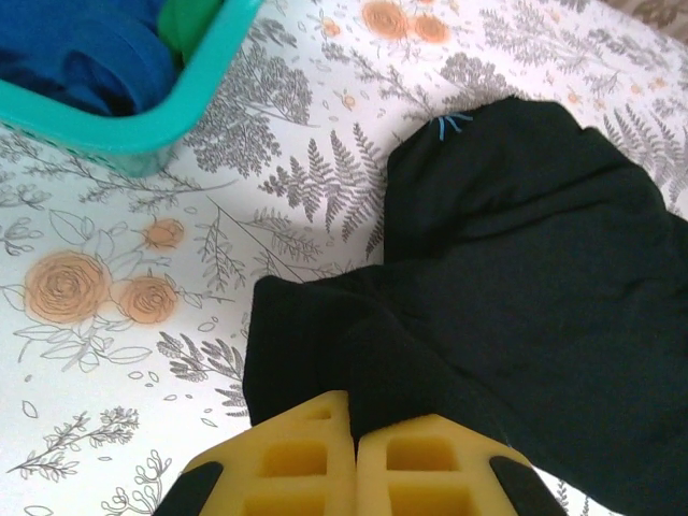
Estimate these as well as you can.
**depth of the surface at column 317, row 170
[A] 35.6 inches
[B] 6.3 inches
[C] 19.9 inches
[D] 11.2 inches**
[D]

**distance from camera to the surface at column 173, row 137?
[A] 6.0 inches
[B] 11.7 inches
[C] 43.5 inches
[D] 22.5 inches**
[A]

**Measure how far the surface at column 115, row 92 and the surface at column 503, row 404 are from each other.
[A] 5.7 inches
[B] 9.9 inches**
[B]

**I need to know: is the surface at column 115, row 92 over 20 inches from the camera?
[A] Yes
[B] No**
[B]

**Estimate how far from the lens the surface at column 203, row 56 is.
[A] 6.5 inches
[B] 3.1 inches**
[A]

